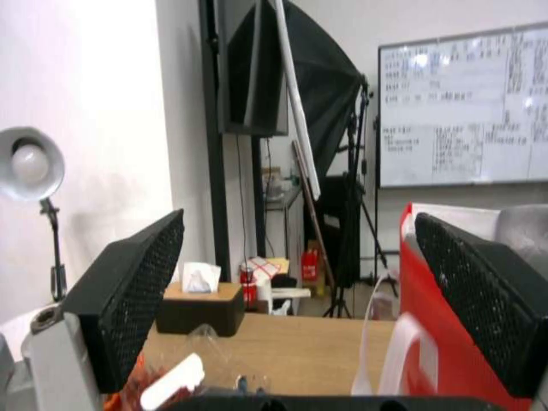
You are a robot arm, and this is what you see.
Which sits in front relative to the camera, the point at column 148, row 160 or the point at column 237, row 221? The point at column 148, row 160.
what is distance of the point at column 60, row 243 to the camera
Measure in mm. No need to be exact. 923 millimetres.
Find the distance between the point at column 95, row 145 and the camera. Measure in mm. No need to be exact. 837 millimetres.
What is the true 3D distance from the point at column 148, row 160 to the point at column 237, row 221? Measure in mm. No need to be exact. 494 millimetres.
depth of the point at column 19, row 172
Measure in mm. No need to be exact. 553 millimetres.
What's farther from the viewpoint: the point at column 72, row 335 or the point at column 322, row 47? The point at column 322, row 47.
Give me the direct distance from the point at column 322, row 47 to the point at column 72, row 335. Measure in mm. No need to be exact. 1304 millimetres.
